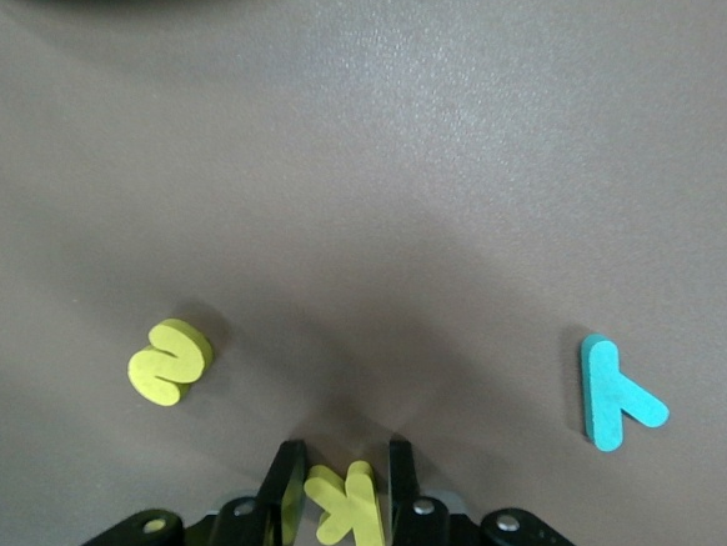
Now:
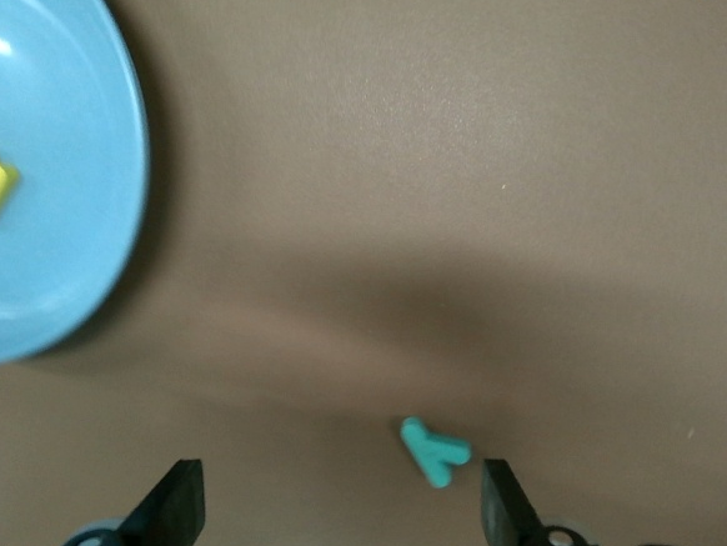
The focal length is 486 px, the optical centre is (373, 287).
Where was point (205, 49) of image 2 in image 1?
out of view
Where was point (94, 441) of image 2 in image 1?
[73, 187]
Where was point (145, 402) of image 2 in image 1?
[192, 155]
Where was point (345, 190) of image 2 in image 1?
out of view
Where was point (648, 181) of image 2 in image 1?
out of view
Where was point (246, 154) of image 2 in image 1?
out of view
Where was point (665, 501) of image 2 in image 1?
out of view
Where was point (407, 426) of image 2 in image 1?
[601, 344]
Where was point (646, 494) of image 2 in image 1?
out of view
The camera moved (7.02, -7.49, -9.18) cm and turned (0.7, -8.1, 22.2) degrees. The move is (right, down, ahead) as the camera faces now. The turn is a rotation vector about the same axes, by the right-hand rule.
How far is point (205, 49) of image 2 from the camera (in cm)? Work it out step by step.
In image 1: out of view, so can't triangulate
Depth ≈ 20.2 cm
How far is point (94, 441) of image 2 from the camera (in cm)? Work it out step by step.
In image 1: (73, 187)
Lens distortion: small
With the camera's turn undone = (73, 187) rotated by (-0.7, 8.1, -22.2) degrees = (147, 299)
Parallax in y = 299 - 441 = -142 px
Pixels from centre = 299 - 287 = 12 px
Depth = (focal length · move down - pixels from centre · move ahead) / parallax = (486 · (-7.49) - 12 · (-9.18)) / (-142) = (-3640.14 - (-110.16)) / (-142) = -3529.98 / (-142) = 24.9 cm
